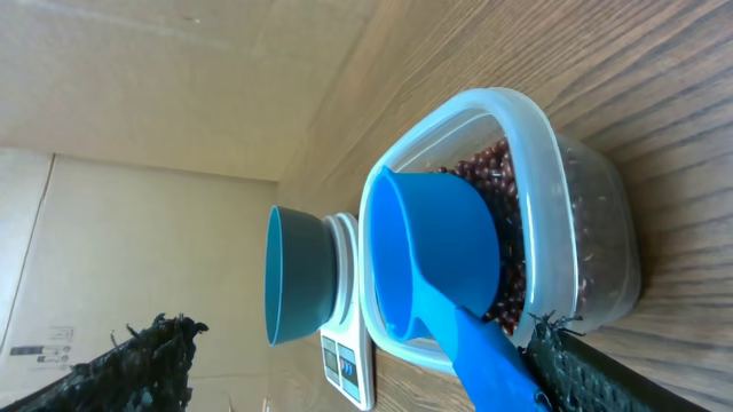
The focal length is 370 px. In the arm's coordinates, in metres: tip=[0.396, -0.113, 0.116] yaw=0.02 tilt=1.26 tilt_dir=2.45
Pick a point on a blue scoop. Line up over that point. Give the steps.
Blue scoop: pixel (433, 245)
Going straight down, the gripper lands at: (668, 326)
Error right in the picture ≈ -0.045 m
Error up in the picture ≈ 0.033 m
Picture right, in the arm's axes = (cos(yaw), sin(yaw)) = (cos(0.02), sin(0.02)) = (1.000, 0.020)
Picture up, in the arm's axes = (-sin(yaw), cos(yaw)) = (-0.020, 1.000)
Move = error right · picture right + error up · picture up = -0.045 · (1.000, 0.020) + 0.033 · (-0.020, 1.000) = (-0.046, 0.032) m
Goal = tip + move = (0.396, -0.113) + (-0.046, 0.032) = (0.350, -0.081) m
Distance to move = √((-0.046)² + 0.032²) = 0.056 m
Lined up before moving (within 0.02 m)? 0.056 ≥ 0.02, so no
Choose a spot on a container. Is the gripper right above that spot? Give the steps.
Container: pixel (574, 275)
Going straight down, the gripper lands at: (668, 326)
Error right in the picture ≈ 0.012 m (as if seen from straight overhead; perspective puts the point's pixel left of the landing spot)
Error up in the picture ≈ 0.018 m
Picture right, in the arm's axes = (cos(yaw), sin(yaw)) = (cos(0.02), sin(0.02)) = (1.000, 0.020)
Picture up, in the arm's axes = (-sin(yaw), cos(yaw)) = (-0.020, 1.000)
Move = error right · picture right + error up · picture up = 0.012 · (1.000, 0.020) + 0.018 · (-0.020, 1.000) = (0.012, 0.018) m
Goal = tip + move = (0.396, -0.113) + (0.012, 0.018) = (0.408, -0.095) m
Distance to move = √(0.012² + 0.018²) = 0.022 m
Lined up (within 0.02 m)? 0.022 ≥ 0.02, so no
